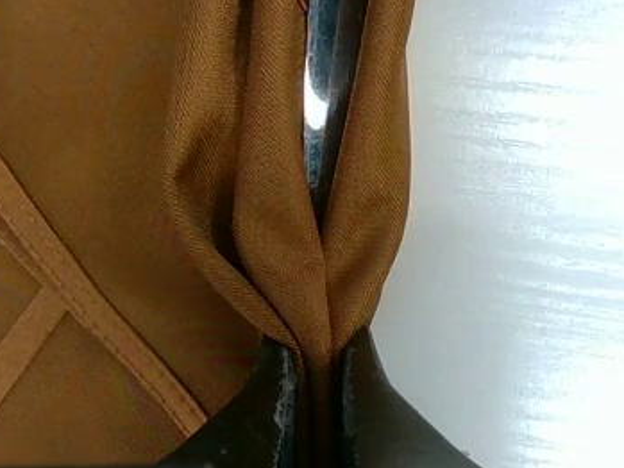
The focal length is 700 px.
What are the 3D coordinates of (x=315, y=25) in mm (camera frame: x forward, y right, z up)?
(148, 1, 43)

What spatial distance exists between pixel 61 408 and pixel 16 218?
45mm

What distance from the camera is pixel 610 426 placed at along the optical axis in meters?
0.14

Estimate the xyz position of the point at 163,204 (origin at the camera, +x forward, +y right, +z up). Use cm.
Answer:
(15.5, -3.2, 0.6)

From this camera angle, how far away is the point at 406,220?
0.15 metres

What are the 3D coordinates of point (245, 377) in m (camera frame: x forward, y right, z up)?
(0.153, -0.014, -0.032)

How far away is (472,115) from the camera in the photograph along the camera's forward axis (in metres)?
0.15

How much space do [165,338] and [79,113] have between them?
5.4 centimetres

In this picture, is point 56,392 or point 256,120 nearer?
point 256,120

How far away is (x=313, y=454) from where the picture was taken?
0.401 feet

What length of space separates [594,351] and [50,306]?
121 mm

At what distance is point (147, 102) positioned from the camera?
0.15 meters

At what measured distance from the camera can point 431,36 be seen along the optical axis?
0.485ft

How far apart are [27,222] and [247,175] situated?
0.06 metres

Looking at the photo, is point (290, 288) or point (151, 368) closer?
point (290, 288)

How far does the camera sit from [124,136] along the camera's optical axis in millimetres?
156

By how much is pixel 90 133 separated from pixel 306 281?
0.206 ft

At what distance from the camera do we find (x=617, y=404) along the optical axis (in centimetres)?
14.4

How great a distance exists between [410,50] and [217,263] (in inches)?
2.37

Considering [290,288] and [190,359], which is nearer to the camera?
[290,288]

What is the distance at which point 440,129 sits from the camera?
14.8cm
